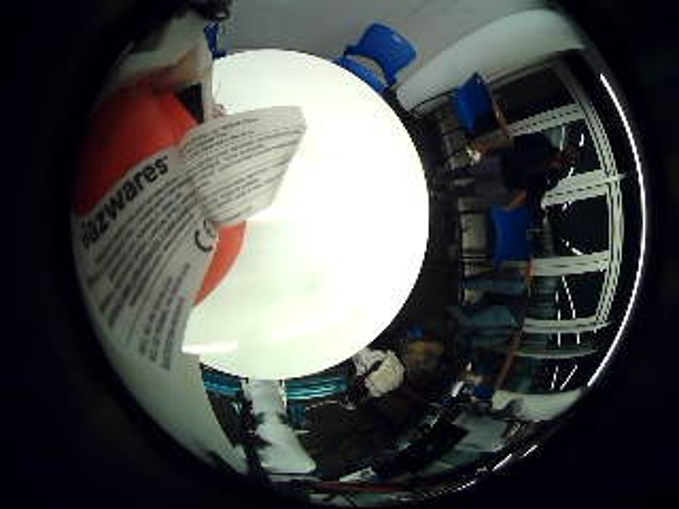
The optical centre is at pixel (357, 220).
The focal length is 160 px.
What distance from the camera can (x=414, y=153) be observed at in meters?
0.62

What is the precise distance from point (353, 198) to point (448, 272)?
197.9cm

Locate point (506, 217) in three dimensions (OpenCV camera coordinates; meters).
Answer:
(1.225, 0.000, 1.033)

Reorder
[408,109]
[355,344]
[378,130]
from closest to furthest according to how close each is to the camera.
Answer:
[355,344] → [378,130] → [408,109]

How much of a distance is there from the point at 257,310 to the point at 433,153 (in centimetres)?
254.7

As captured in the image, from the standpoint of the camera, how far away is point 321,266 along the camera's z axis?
379 millimetres

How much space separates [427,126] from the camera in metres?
2.18

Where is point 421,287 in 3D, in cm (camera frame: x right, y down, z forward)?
(67.1, 77.8, 161.0)

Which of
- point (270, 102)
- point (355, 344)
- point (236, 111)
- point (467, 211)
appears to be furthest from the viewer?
point (467, 211)

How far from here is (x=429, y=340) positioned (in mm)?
991

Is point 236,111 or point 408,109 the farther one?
point 408,109

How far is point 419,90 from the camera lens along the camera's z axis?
5.075 ft

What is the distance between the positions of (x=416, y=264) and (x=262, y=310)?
1.658ft

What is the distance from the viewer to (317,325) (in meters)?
0.35

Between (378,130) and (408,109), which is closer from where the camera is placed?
(378,130)

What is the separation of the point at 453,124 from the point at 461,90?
1.50 m

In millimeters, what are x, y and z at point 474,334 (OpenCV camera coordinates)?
(972, 1000, 958)

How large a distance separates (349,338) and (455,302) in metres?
2.34

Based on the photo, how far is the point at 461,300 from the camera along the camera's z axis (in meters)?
1.91

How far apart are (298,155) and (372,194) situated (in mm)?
241

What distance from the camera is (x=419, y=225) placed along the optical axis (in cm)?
57.9

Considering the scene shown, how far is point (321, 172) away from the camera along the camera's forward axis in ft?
1.34

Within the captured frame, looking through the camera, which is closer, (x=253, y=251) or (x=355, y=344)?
(x=253, y=251)
